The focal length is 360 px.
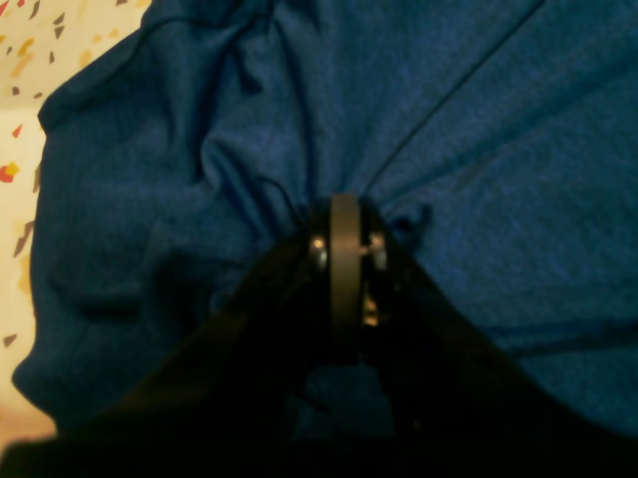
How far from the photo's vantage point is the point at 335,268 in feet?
0.309

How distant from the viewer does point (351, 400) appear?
10.6 cm

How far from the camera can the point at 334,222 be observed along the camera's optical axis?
0.098 meters

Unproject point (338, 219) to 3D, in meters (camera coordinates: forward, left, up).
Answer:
(0.099, -0.006, 0.005)

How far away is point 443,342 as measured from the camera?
0.212ft

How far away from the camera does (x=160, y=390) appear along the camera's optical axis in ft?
0.190

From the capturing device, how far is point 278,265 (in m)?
0.088

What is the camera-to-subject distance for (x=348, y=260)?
9.4 cm

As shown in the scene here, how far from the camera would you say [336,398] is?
10.7 cm

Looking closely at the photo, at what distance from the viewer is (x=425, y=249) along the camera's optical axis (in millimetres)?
110
